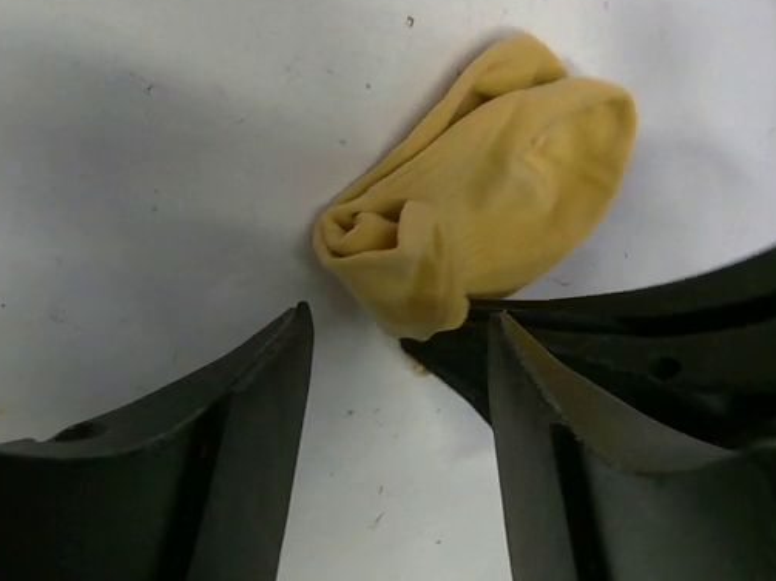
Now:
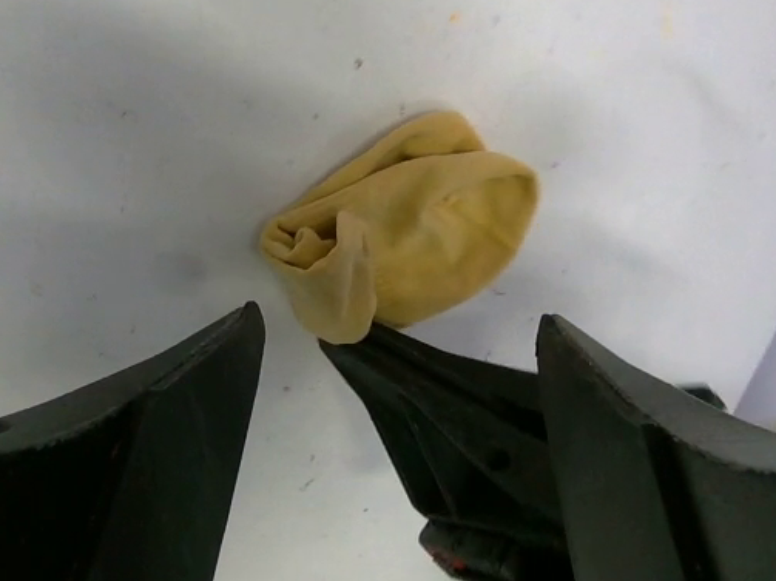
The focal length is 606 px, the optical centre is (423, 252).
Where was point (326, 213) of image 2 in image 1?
[392, 197]
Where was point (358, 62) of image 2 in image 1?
[414, 16]
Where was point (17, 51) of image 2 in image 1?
[13, 5]
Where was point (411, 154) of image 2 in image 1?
moved
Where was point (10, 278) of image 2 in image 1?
[23, 301]
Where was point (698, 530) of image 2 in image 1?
on the gripper
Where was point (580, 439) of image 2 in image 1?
on the gripper
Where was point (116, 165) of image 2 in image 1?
[144, 151]
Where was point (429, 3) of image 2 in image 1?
out of view
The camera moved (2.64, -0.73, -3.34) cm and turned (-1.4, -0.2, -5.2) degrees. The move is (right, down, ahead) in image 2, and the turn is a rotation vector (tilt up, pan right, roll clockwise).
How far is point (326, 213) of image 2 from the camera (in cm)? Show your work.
Match in image 1: (392, 197)
Lens distortion: small
With the camera's turn undone = (392, 197) rotated by (1.4, 0.2, 5.2) degrees = (400, 180)
Parallax in x = 400 − 326 = 74 px
Pixels from centre = 400 − 423 = -23 px
Depth = (focal length × move right − pixels from centre × move ahead) ÷ parallax = (606 × 2.64 − (-23) × (-3.34)) ÷ 74 = (1599.84 − 76.82) ÷ 74 = 1523.02 ÷ 74 = 20.6 cm
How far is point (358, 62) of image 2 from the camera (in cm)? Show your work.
Match in image 1: (414, 16)
Lens distortion: small
With the camera's turn undone = (414, 16) rotated by (1.4, 0.2, 5.2) degrees = (438, -1)
Parallax in x = 438 − 358 = 80 px
Pixels from centre = 438 − 423 = 15 px
Depth = (focal length × move right − pixels from centre × move ahead) ÷ parallax = (606 × 2.64 − 15 × (-3.34)) ÷ 80 = (1599.84 − (-50.1)) ÷ 80 = 1649.94 ÷ 80 = 20.6 cm
